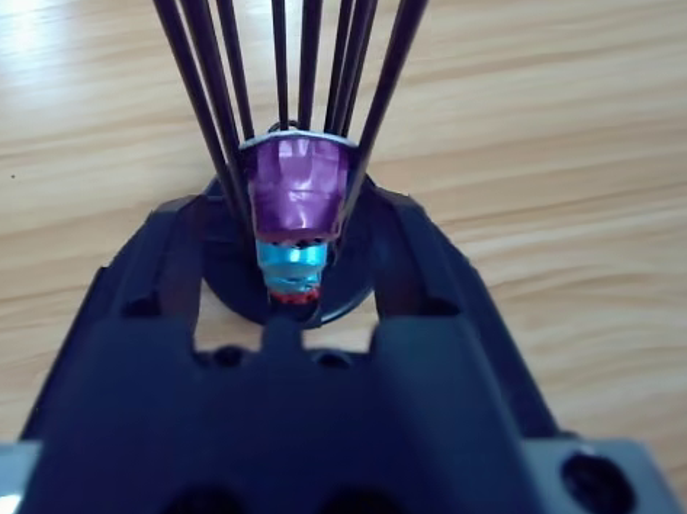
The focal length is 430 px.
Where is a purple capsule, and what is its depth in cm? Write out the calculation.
Position in the image: (295, 169)
Endpoints: (297, 131), (297, 241)
Size in pixels = 241 - 131 = 110 px
Physical size ≈ 2.8 cm
Distance = focal length * physical size / size in pixels = 430 * 2.8 / 110 = 10.9 cm
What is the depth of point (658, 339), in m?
0.225
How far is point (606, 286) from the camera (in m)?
0.234
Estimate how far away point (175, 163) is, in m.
0.264
